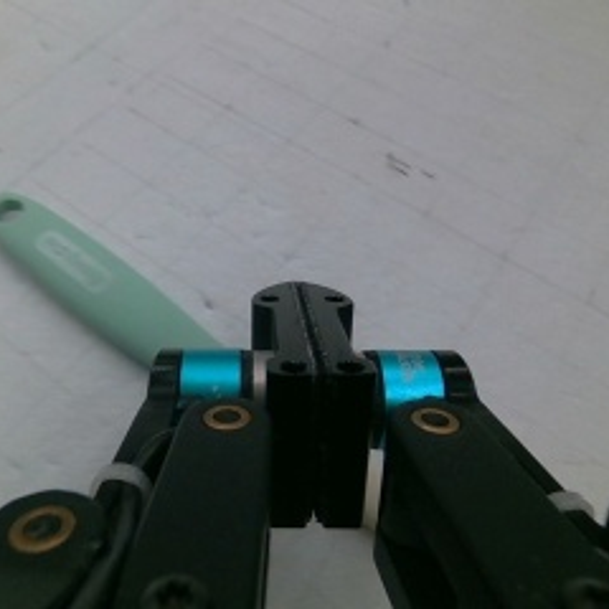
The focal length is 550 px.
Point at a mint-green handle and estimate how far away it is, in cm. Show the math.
Position in the image: (92, 282)
Edge pixels: (73, 313), (116, 256)
Size in the image = sqrt((116 - 73)**2 + (313 - 256)**2) = 71 px
Physical size ~ 1.9 cm
Distance from the camera = focal length * physical size / size in the image = 550 * 1.9 / 71 = 14.7 cm
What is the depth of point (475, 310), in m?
0.14
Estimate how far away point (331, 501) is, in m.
0.07
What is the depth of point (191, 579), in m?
0.04
